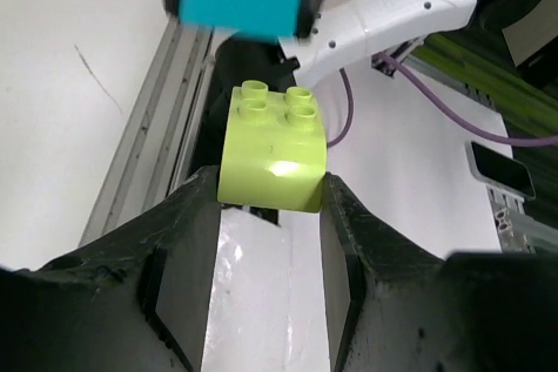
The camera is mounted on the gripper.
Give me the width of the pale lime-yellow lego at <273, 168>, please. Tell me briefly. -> That'd be about 3.1 centimeters.
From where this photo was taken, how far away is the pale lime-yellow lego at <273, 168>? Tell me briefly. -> I'd say 13.7 centimeters.
